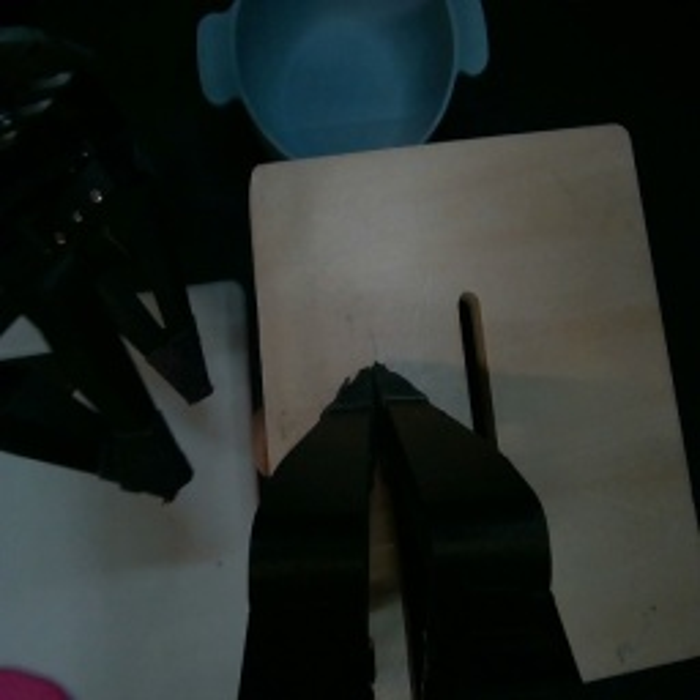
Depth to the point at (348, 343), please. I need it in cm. roughly 14.1 cm
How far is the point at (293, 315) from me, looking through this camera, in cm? roughly 14.1 cm
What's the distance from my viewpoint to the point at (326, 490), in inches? roughly 3.2 in
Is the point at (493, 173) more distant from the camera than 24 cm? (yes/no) no
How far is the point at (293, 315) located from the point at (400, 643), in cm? roughly 8.2 cm
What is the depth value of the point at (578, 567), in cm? roughly 13.8 cm
